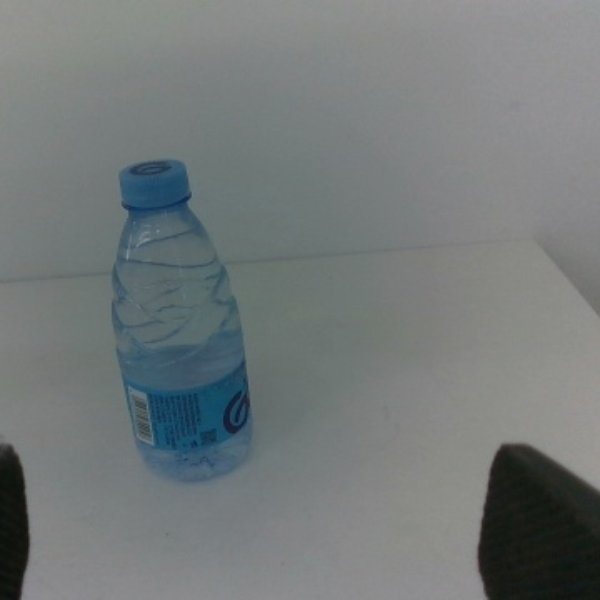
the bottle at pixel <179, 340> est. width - 6.2 cm
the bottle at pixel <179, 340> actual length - 16.0 cm
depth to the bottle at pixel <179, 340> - 35.6 cm
